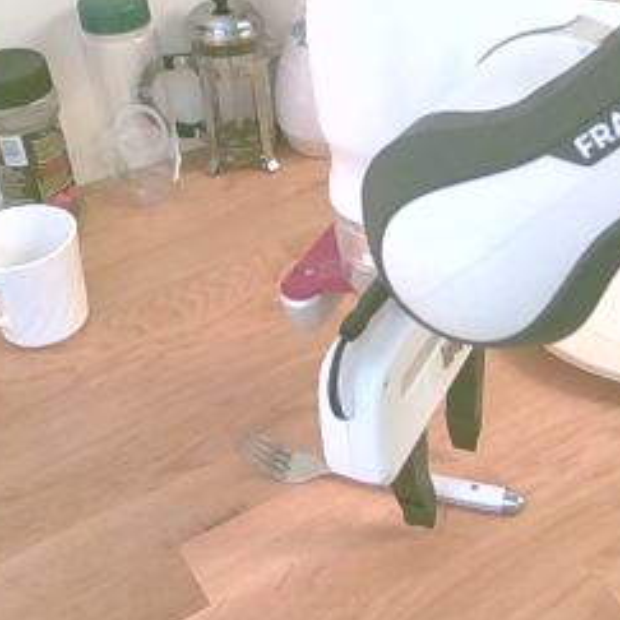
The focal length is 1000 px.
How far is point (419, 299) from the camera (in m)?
0.374
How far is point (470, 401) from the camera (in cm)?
64.1
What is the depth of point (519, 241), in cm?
34.3
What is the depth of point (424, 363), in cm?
52.6
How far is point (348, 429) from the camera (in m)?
0.491
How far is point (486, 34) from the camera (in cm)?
42.9
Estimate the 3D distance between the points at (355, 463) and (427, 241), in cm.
18.3
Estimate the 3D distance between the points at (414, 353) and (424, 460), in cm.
9.1
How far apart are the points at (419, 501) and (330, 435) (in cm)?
11.2
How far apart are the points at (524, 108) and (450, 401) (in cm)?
34.5
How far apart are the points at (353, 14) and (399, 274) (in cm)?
12.3
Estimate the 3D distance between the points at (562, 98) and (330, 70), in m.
0.153
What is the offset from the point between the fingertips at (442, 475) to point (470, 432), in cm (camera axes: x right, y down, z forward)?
1.9, -2.4, 1.9
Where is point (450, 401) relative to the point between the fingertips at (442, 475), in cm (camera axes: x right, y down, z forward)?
0.5, -4.6, 1.0
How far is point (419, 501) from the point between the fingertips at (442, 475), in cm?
5.5
